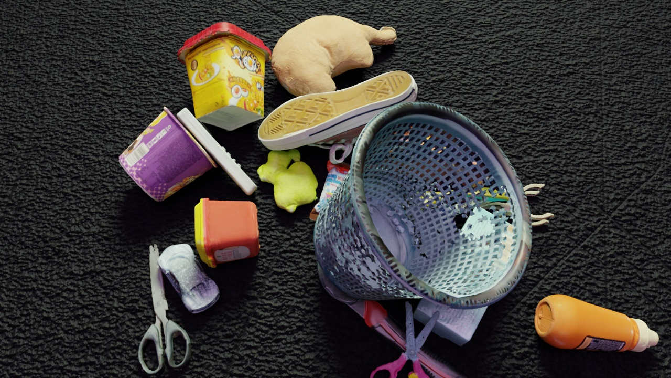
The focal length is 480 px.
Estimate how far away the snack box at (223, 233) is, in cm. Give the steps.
Edge pixels: (213, 200), (213, 268)
Physical size ≈ 9.1 cm
Size in the image = 268 − 200 = 68 px
Depth = focal length × physical size ÷ size in the image = 480 × 9.1 ÷ 68 = 64.2 cm
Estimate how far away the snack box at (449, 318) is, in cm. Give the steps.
Edge pixels: (487, 211), (423, 323)
Physical size ≈ 17.2 cm
Size in the image = √((487 − 423)² + (323 − 211)²) = 129 px
Depth = focal length × physical size ÷ size in the image = 480 × 17.2 ÷ 129 = 64.0 cm
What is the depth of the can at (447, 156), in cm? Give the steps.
Edge pixels: (386, 160), (494, 158)
Physical size ≈ 16.0 cm
Size in the image = √((494 − 386)² + (160 − 158)²) = 108 px
Depth = focal length × physical size ÷ size in the image = 480 × 16.0 ÷ 108 = 71.1 cm
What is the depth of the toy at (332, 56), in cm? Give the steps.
Edge pixels: (291, 94), (390, 27)
Physical size ≈ 19.6 cm
Size in the image = √((390 − 291)² + (94 − 27)²) = 120 px
Depth = focal length × physical size ÷ size in the image = 480 × 19.6 ÷ 120 = 78.4 cm
